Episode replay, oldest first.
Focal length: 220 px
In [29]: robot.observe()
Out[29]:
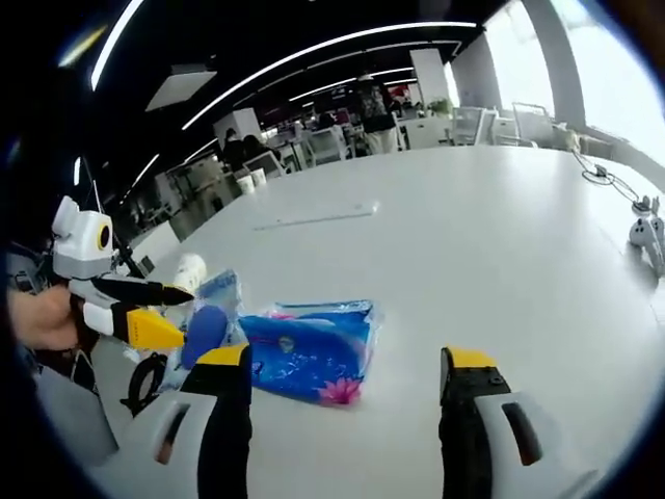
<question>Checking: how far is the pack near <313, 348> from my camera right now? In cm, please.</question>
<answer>18 centimeters</answer>
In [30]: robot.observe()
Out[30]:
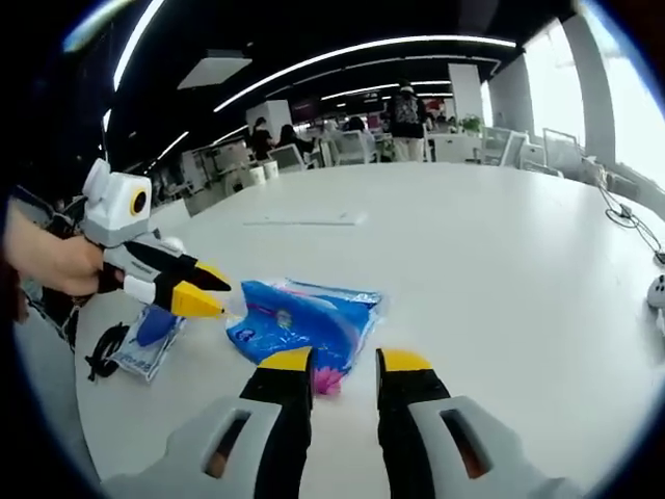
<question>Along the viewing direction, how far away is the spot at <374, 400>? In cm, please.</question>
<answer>13 centimeters</answer>
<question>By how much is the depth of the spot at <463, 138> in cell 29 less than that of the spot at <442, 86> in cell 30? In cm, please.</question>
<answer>149 centimeters</answer>
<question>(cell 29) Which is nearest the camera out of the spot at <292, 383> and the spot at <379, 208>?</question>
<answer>the spot at <292, 383></answer>
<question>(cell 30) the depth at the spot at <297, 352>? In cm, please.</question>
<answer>10 centimeters</answer>
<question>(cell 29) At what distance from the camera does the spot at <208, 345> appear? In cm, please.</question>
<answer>22 centimeters</answer>
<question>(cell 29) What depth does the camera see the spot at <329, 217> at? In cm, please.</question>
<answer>44 centimeters</answer>
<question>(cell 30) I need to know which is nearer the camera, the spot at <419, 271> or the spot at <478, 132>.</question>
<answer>the spot at <419, 271></answer>
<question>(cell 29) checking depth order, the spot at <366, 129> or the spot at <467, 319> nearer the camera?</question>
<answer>the spot at <467, 319></answer>
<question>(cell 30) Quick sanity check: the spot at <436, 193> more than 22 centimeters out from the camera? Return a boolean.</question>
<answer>true</answer>
